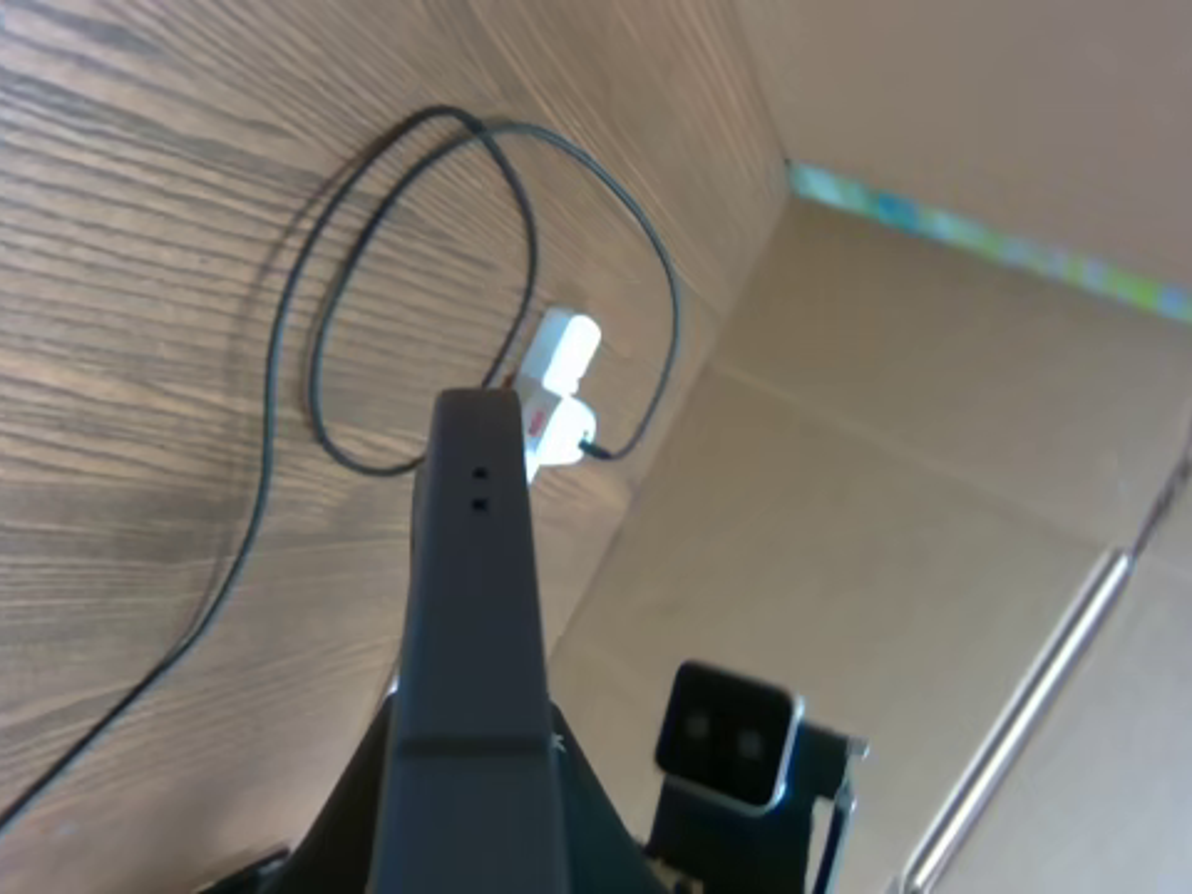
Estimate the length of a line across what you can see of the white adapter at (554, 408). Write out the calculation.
Physical size ≈ 11.3 cm
Edge pixels: (551, 464), (560, 308)
Apparent size = sqrt((560 - 551)^2 + (464 - 308)^2) = 156 px
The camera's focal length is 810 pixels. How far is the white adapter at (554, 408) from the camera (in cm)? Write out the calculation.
Depth = focal length * physical size / apparent size = 810 * 11.3 / 156 = 58.7 cm
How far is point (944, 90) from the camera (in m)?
0.575
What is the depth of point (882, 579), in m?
0.825
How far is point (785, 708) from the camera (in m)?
0.273
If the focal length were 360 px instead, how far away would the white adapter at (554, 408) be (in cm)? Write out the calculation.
Depth = focal length * physical size / apparent size = 360 * 11.3 / 156 = 26.1 cm
